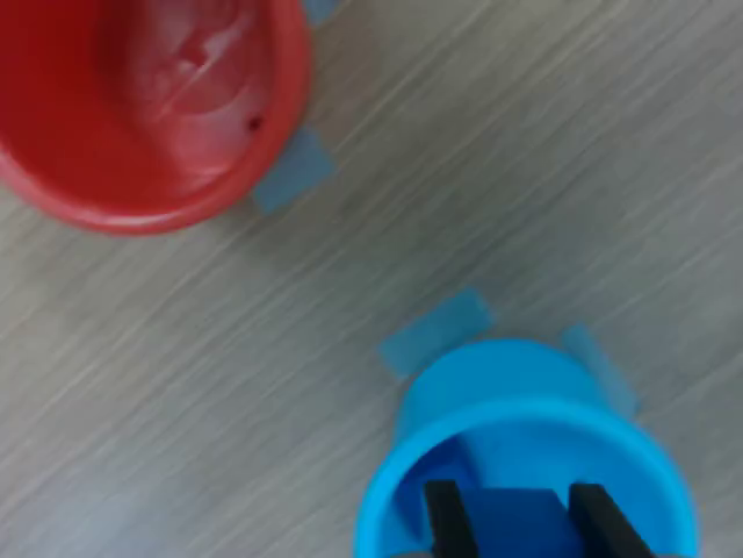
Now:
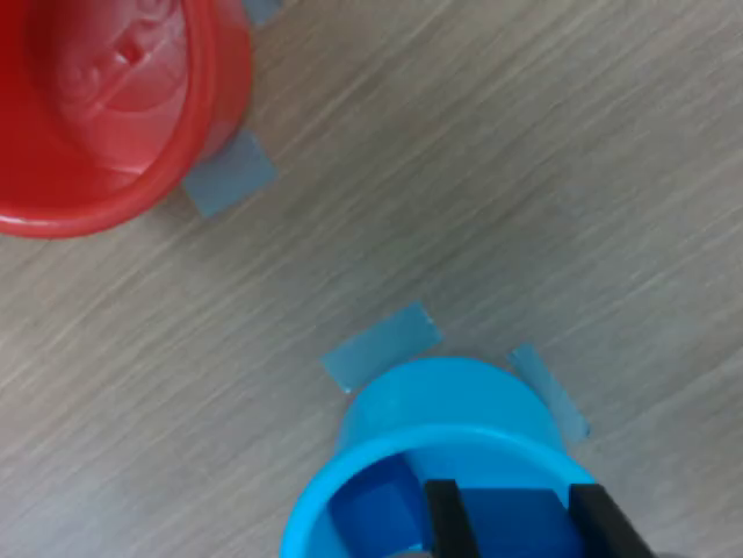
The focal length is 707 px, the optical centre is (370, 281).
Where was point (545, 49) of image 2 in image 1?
[590, 35]
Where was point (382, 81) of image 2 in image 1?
[434, 73]
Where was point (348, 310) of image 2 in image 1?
[405, 297]
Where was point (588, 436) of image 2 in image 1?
[643, 411]
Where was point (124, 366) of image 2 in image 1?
[189, 361]
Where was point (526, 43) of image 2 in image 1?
[572, 30]
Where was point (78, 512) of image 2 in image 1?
[144, 508]
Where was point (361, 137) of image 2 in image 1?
[415, 128]
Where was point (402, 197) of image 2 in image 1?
[455, 183]
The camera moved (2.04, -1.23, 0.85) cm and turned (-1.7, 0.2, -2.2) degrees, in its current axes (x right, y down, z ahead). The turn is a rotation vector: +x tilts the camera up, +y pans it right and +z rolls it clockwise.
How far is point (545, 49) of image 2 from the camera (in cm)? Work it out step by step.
Match in image 1: (590, 35)
Lens distortion: small
With the camera's turn undone = (590, 35) rotated by (1.7, -0.2, 2.2) degrees = (599, 20)
Shift in x = 599 − 545 = 54 px
Pixels from centre = 599 − 370 = 229 px
Depth = (focal length × move right − pixels from centre × move ahead) ÷ shift = (707 × 2.04 − 229 × 0.85) ÷ 54 = (1442.28 − 194.65) ÷ 54 = 1247.63 ÷ 54 = 23.1 cm
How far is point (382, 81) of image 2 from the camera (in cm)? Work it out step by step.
Match in image 1: (434, 73)
Lens distortion: small
With the camera's turn undone = (434, 73) rotated by (1.7, -0.2, 2.2) degrees = (441, 53)
Shift in x = 441 − 382 = 59 px
Pixels from centre = 441 − 370 = 71 px
Depth = (focal length × move right − pixels from centre × move ahead) ÷ shift = (707 × 2.04 − 71 × 0.85) ÷ 59 = (1442.28 − 60.35) ÷ 59 = 1381.93 ÷ 59 = 23.4 cm
